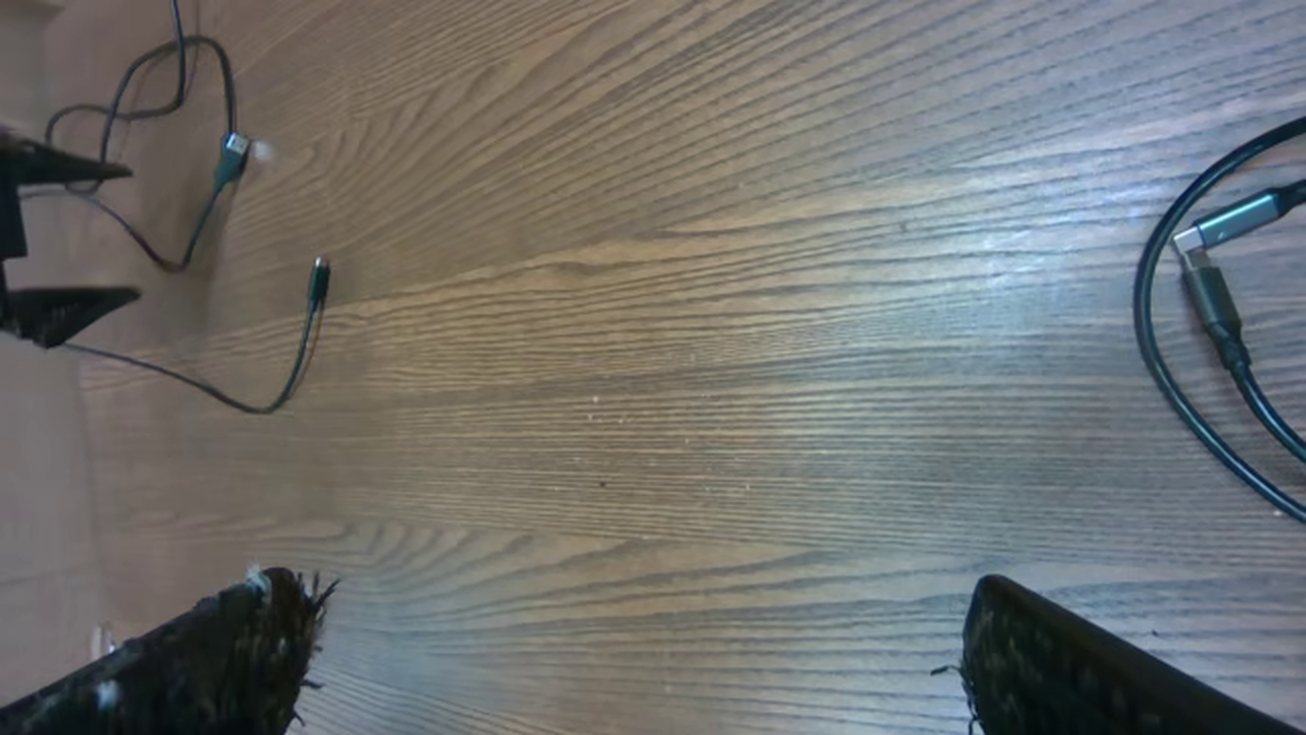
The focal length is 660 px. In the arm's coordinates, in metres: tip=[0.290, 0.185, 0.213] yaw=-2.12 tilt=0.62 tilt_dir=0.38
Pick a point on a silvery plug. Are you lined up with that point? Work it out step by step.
Silvery plug: pixel (1221, 225)
Where the gripper would land if it went straight down: (903, 413)
Error right in the picture ~ 0.102 m
Error up in the picture ~ 0.074 m
Picture right, in the arm's axes = (cos(yaw), sin(yaw)) = (cos(-2.12), sin(-2.12)) = (-0.522, -0.853)
Picture up, in the arm's axes = (-sin(yaw), cos(yaw)) = (0.853, -0.522)
Move = error right * picture right + error up * picture up = 0.102 * (-0.522, -0.853) + 0.074 * (0.853, -0.522) = (0.010, -0.126) m
New position = tip + move = (0.290, 0.185) + (0.010, -0.126) = (0.300, 0.059) m
Length of the move = sqrt(0.010**2 + (-0.126)**2) = 0.126 m
Lined up (within 0.02 m)? 0.126 >= 0.02, so no
